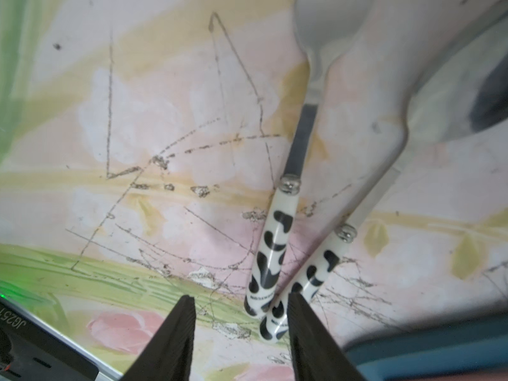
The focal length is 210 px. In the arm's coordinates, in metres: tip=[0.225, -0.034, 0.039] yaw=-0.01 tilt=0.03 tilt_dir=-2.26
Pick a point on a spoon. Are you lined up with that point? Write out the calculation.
Spoon: pixel (328, 21)
Where the gripper would land: (242, 259)
Error right in the picture ≈ 0.027 m
Error up in the picture ≈ 0.100 m
Picture right, in the arm's axes = (cos(yaw), sin(yaw)) = (cos(-0.01), sin(-0.01)) = (1.000, -0.010)
Picture up, in the arm's axes = (-sin(yaw), cos(yaw)) = (0.010, 1.000)
Move = error right × picture right + error up × picture up = 0.027 × (1.000, -0.010) + 0.100 × (0.010, 1.000) = (0.028, 0.100) m
Goal = tip + move = (0.225, -0.034) + (0.028, 0.100) = (0.253, 0.066) m
Length of the move = √(0.028² + 0.100²) = 0.104 m
Lined up (within 0.02 m)? 0.104 ≥ 0.02, so no
